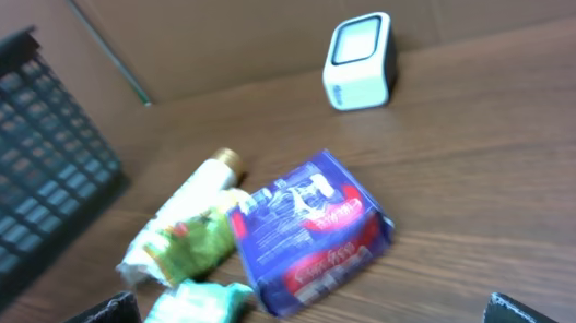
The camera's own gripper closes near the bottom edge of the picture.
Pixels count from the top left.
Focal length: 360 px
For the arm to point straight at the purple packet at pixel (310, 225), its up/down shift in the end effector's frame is 8.8 cm down.
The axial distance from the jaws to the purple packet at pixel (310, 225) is 18.8 cm.
